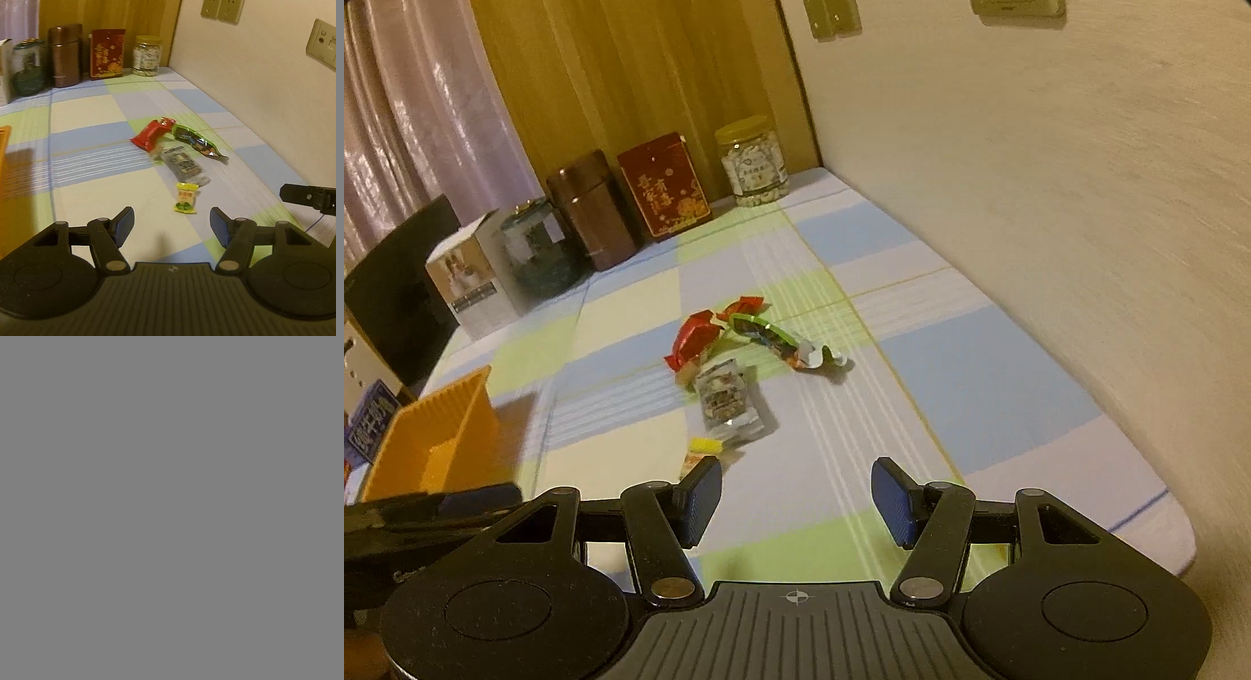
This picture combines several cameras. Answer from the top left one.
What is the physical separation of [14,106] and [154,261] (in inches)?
21.08

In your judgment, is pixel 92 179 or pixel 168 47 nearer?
pixel 92 179

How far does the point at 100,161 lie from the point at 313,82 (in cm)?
44.6

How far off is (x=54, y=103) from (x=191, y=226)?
452 millimetres

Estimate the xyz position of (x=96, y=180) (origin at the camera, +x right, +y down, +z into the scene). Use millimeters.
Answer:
(-111, 19, 286)

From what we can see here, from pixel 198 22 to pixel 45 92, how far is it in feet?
1.78

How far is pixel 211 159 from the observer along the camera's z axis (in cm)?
36.1

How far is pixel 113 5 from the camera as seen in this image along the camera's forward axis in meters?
0.45

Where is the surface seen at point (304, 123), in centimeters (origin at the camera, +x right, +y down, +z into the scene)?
(29.6, -9.5, 33.5)

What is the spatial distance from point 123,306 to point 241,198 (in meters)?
0.29

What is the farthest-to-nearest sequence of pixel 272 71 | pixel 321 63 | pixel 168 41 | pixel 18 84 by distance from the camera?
pixel 168 41 > pixel 18 84 > pixel 272 71 > pixel 321 63

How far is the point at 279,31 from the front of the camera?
0.30 meters

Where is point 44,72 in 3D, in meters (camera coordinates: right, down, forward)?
(-0.372, -0.282, 0.440)

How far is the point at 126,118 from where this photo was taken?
0.42 meters

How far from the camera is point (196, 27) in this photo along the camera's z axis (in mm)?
527

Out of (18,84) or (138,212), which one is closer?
(138,212)

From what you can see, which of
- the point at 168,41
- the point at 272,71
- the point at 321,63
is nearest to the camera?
the point at 321,63

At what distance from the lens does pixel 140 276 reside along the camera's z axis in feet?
0.18

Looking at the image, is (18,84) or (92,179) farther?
(18,84)

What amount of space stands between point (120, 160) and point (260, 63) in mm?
397

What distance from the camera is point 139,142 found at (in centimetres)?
35.1

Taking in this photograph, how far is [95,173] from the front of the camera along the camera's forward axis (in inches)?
11.61

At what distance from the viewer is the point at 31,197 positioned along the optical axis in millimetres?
241
